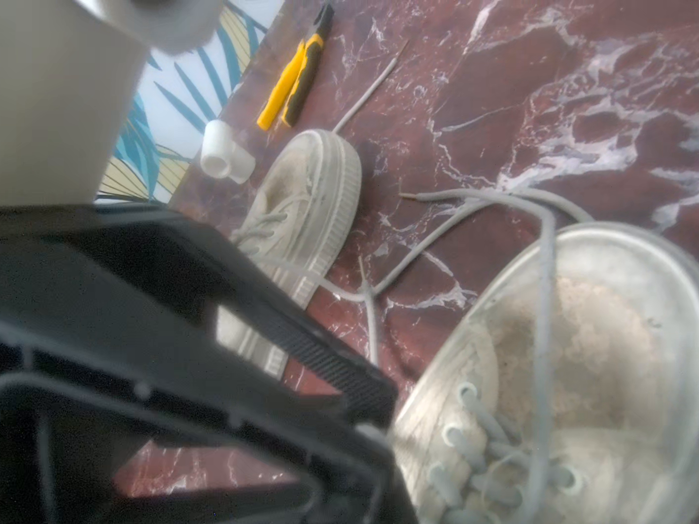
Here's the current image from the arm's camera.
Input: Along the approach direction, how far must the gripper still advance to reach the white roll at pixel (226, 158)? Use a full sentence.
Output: The along-axis distance from the fingertips to the white roll at pixel (226, 158) works out to 0.355 m.
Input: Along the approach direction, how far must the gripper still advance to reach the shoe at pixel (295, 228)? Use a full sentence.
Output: The along-axis distance from the fingertips to the shoe at pixel (295, 228) works out to 0.181 m.
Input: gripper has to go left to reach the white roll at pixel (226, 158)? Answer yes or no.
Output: yes
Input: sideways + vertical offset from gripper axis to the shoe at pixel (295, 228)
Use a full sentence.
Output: To line the gripper up with the shoe at pixel (295, 228), it should move 0.059 m to the left and 0.015 m up.
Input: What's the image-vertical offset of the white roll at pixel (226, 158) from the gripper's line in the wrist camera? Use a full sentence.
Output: For the arm to point straight at the white roll at pixel (226, 158), its up/down shift in the gripper's own frame is 0.043 m up.
